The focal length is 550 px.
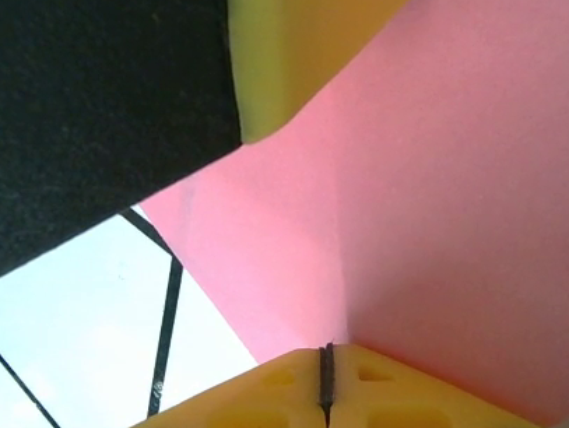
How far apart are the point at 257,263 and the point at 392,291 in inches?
1.17

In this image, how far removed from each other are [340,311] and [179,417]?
3.7 centimetres

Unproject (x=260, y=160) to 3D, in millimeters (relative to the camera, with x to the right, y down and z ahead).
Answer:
(-4, -10, 101)

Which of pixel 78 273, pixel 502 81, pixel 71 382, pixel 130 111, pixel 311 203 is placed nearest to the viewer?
pixel 130 111

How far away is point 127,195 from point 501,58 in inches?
1.94

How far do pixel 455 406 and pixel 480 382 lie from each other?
0.053ft

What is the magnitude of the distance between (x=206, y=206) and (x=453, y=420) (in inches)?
2.56

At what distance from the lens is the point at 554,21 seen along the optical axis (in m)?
0.064

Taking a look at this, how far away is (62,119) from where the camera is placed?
0.150 feet

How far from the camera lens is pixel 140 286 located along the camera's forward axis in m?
0.139

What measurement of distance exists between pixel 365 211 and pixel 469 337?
2.5cm

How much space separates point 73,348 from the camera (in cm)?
17.3

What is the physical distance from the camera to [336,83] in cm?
8.6

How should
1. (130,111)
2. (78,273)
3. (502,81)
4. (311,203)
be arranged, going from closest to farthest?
(130,111), (502,81), (311,203), (78,273)

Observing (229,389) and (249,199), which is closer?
(229,389)

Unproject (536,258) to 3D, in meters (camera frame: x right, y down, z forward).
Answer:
(0.034, 0.006, 0.073)

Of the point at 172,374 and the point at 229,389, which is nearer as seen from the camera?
the point at 229,389

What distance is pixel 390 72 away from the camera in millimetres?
80

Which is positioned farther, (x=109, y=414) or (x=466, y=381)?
(x=109, y=414)

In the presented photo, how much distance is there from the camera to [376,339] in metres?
0.095

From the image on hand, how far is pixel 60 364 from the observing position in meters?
0.181

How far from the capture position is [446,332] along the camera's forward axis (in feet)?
0.281

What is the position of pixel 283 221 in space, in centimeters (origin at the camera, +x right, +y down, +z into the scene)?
(0.0, 0.1, 10.2)
